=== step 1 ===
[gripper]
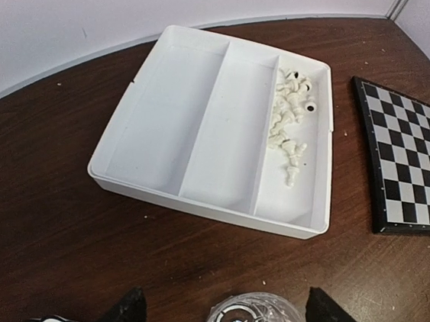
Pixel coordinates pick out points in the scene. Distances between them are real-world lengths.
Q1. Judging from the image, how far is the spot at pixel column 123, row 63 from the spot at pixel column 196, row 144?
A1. about 20 centimeters

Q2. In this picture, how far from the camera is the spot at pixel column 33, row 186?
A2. about 28 centimeters

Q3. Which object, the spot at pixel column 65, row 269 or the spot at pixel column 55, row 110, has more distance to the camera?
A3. the spot at pixel column 55, row 110

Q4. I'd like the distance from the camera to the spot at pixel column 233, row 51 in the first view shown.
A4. about 38 centimeters

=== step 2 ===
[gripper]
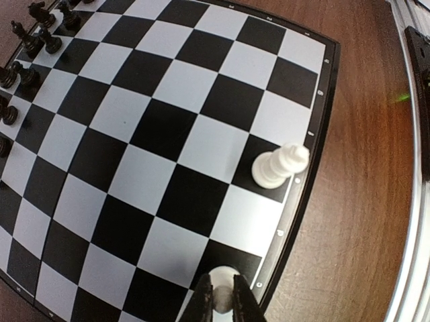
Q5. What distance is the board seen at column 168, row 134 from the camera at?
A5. about 13 centimeters

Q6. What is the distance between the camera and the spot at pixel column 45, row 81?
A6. about 13 centimeters

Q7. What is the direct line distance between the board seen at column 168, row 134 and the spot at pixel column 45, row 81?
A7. about 11 centimeters

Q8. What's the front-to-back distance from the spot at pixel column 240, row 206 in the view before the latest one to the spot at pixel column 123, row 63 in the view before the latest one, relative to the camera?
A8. about 9 centimeters

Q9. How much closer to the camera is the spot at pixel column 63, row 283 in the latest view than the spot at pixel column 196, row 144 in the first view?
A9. 21 centimeters

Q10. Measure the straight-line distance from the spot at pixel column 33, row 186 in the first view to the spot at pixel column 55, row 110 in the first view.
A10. about 12 centimeters

